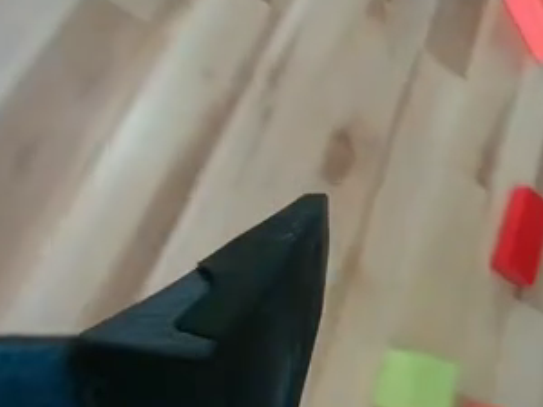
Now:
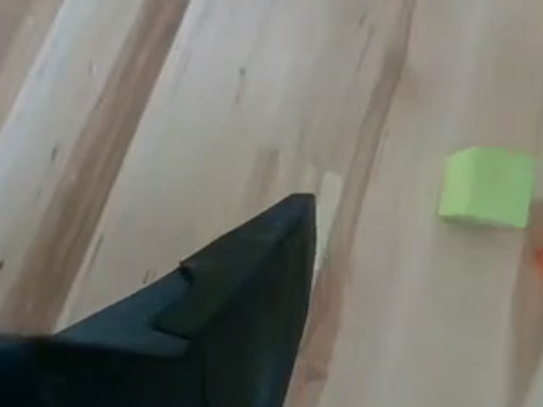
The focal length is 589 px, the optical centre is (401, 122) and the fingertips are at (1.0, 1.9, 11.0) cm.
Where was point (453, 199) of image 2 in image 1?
[389, 394]
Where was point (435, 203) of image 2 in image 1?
[371, 389]
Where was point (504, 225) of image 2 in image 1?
out of view
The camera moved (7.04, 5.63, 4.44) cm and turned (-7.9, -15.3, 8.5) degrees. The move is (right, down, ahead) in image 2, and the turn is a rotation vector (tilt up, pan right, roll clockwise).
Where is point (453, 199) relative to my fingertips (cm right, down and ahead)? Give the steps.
Same point in image 1: (389, 394)
Lens distortion: small
With the camera's turn undone = (389, 394) rotated by (7.9, 15.3, -8.5) degrees = (580, 296)
Parallax in x = 580 - 453 = 127 px
Pixels from centre = 580 - 401 = 179 px
Depth = (focal length * move right - pixels from centre * move ahead) / parallax = (589 * 7.04 - 179 * 4.44) / 127 = (4146.56 - 794.76) / 127 = 3351.8 / 127 = 26.4 cm
Right of the camera = (x - centre x) * depth / focal length = (453 - 401) * 26.4 / 589 = 2.3 cm
Down from the camera = (y - centre y) * depth / focal length = (199 - 122) * 26.4 / 589 = 3.5 cm
Offset = (right, down, depth) - fingertips = (2.3, 3.5, 26.4) - (1.0, 1.9, 11.0) = (1.3, 1.6, 15.4) cm
Would closing now pinch that exact spot? no
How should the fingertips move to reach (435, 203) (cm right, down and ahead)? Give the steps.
Same point in image 1: (371, 389)
Lens distortion: small
With the camera's turn undone = (371, 389) rotated by (7.9, 15.3, -8.5) degrees = (561, 292)
Parallax in x = 561 - 435 = 126 px
Pixels from centre = 561 - 401 = 160 px
Depth = (focal length * move right - pixels from centre * move ahead) / parallax = (589 * 7.04 - 160 * 4.44) / 126 = (4146.56 - 710.4) / 126 = 3436.16 / 126 = 27.3 cm
Right of the camera = (x - centre x) * depth / focal length = (435 - 401) * 27.3 / 589 = 1.6 cm
Down from the camera = (y - centre y) * depth / focal length = (203 - 122) * 27.3 / 589 = 3.8 cm
Offset = (right, down, depth) - fingertips = (1.6, 3.8, 27.3) - (1.0, 1.9, 11.0) = (0.6, 1.9, 16.3) cm
Would closing now pinch that exact spot? no
